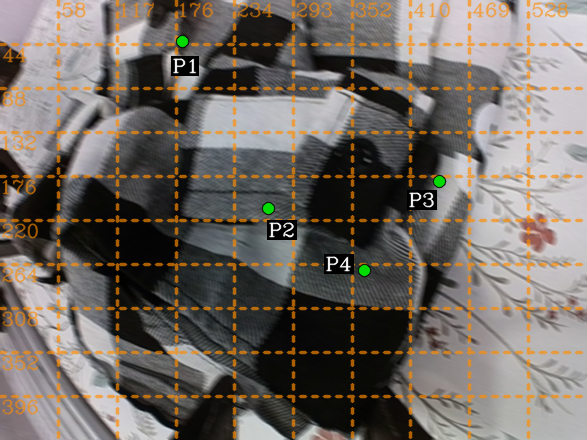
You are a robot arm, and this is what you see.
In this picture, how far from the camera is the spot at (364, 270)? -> around 96 mm
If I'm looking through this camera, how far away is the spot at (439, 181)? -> around 104 mm
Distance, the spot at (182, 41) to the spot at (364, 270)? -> around 134 mm
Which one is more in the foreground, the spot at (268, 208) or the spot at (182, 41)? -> the spot at (268, 208)
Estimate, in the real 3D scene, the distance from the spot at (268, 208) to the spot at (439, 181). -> around 58 mm
